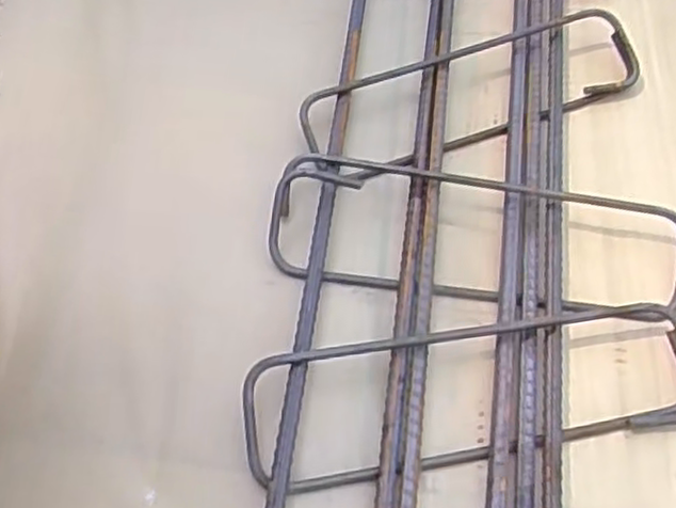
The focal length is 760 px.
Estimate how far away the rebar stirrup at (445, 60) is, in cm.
65.0
